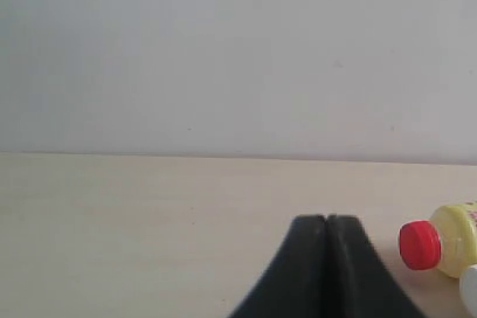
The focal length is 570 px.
<question>Seen in this image, does the red cap at (419, 242) lie right or left of the gripper? Answer in JSON.</question>
<answer>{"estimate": "right"}</answer>
<question>if the gripper shifts left, is it moving away from the yellow bottle at (461, 236)? Answer in JSON.</question>
<answer>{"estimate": true}</answer>
<question>Moving the gripper 20 in ahead, are its fingertips left short of the yellow bottle at (461, 236)? Answer in JSON.</question>
<answer>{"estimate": false}</answer>
